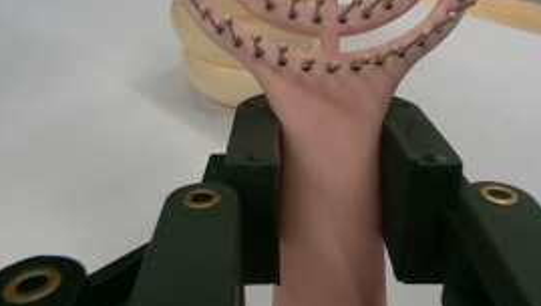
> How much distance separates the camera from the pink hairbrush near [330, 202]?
The pink hairbrush near [330, 202] has a depth from the camera of 0.085 m.
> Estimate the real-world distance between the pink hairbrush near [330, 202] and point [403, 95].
Between the pink hairbrush near [330, 202] and point [403, 95], the distance is 0.221 m.
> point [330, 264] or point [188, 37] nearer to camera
Comparing how far point [330, 264] and point [188, 37] are from the camera, the nearer is point [330, 264].
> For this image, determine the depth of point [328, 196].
Point [328, 196] appears at a camera distance of 0.085 m.
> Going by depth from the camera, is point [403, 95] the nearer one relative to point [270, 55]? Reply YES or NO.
NO
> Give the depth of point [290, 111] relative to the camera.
Measured from the camera, point [290, 111] is 0.084 m away.
